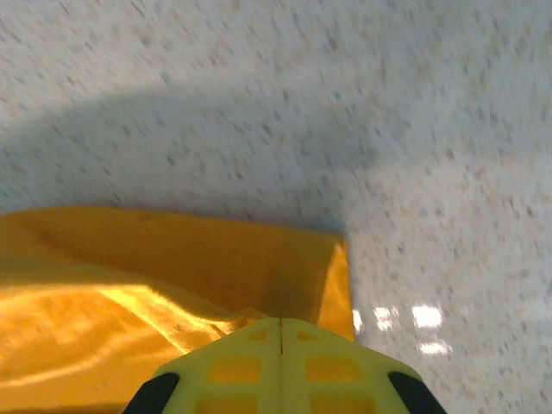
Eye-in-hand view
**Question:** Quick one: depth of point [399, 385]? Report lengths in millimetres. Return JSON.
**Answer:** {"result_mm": 58}

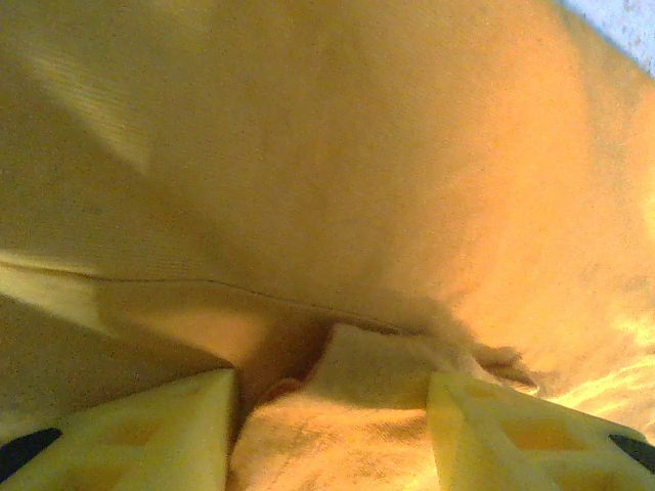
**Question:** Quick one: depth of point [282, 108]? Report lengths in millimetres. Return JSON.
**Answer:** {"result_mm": 69}

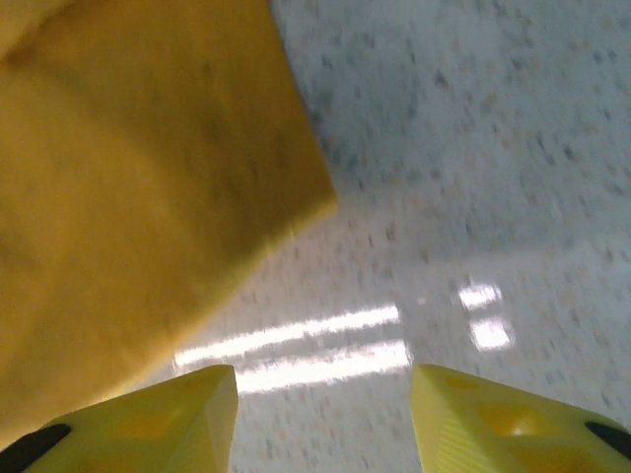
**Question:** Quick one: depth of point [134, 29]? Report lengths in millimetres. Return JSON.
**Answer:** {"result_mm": 101}

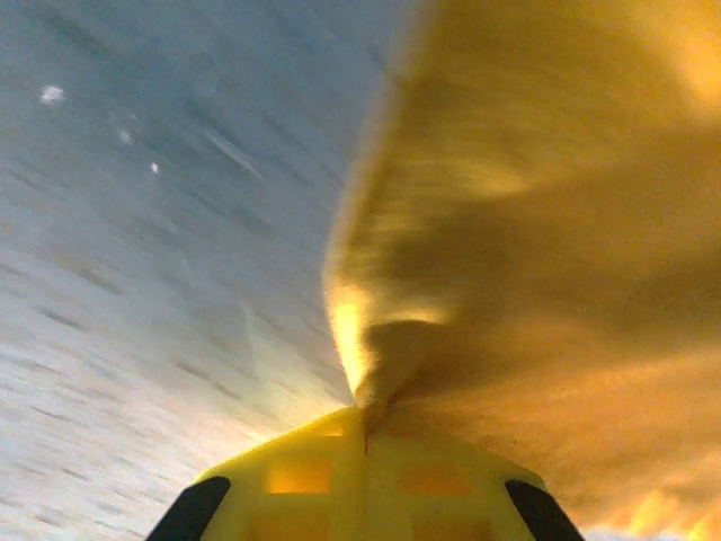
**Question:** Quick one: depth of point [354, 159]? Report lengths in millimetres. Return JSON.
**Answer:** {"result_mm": 61}

